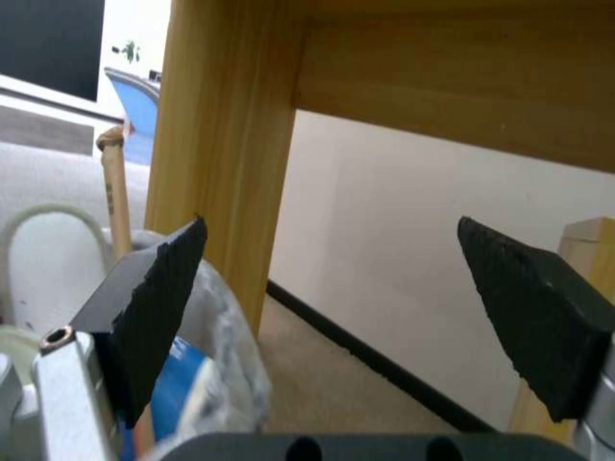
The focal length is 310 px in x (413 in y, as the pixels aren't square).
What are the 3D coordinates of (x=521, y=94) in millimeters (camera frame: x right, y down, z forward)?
(386, -187, 572)

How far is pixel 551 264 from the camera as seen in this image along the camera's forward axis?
92 millimetres

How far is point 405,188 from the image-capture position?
0.93m

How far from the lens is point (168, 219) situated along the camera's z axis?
0.70m

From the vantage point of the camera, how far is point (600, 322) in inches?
2.99

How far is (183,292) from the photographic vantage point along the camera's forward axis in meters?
0.11

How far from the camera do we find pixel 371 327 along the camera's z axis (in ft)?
3.24

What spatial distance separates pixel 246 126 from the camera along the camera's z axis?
811 millimetres

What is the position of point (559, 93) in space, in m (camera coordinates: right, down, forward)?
(0.428, -0.178, 0.538)

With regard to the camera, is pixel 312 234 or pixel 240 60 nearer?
pixel 240 60

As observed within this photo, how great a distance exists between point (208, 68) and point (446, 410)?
878mm

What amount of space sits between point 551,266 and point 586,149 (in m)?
0.59

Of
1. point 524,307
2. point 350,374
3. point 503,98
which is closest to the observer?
point 524,307

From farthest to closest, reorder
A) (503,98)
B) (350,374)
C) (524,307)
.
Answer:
(350,374) > (503,98) > (524,307)

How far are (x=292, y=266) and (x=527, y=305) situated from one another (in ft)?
3.65

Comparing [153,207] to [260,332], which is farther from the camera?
[260,332]

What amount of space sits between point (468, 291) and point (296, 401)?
0.49 meters

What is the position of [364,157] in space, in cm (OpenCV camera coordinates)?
(17.4, -17.6, 100.7)

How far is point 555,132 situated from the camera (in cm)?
54.4

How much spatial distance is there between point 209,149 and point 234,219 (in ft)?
0.56

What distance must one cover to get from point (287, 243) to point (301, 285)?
135mm

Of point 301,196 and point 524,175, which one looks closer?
point 524,175

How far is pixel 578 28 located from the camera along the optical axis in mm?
520
